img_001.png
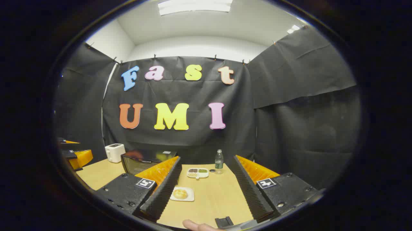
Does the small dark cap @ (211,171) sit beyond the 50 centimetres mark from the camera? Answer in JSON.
{"result": true}
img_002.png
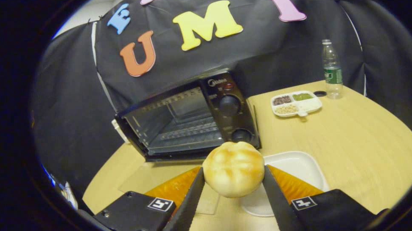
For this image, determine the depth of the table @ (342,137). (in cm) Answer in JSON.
{"result_cm": 17.9}
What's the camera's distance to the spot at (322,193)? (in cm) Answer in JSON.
{"result_cm": 5.1}
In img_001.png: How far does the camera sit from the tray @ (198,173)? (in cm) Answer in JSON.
{"result_cm": 65.0}
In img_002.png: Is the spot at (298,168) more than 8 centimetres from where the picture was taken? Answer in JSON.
{"result": true}
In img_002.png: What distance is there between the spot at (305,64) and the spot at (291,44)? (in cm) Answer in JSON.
{"result_cm": 14.6}
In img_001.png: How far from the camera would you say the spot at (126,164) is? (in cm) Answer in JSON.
{"result_cm": 42.2}
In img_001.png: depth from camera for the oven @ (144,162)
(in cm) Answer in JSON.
{"result_cm": 44.6}
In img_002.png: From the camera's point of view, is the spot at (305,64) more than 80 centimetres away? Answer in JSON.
{"result": false}
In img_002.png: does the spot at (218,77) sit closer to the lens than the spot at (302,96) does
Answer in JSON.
{"result": true}
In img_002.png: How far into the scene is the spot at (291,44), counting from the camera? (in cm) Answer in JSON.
{"result_cm": 49.9}
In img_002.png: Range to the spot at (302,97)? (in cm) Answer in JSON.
{"result_cm": 37.8}
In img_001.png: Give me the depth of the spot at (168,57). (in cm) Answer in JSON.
{"result_cm": 105.5}
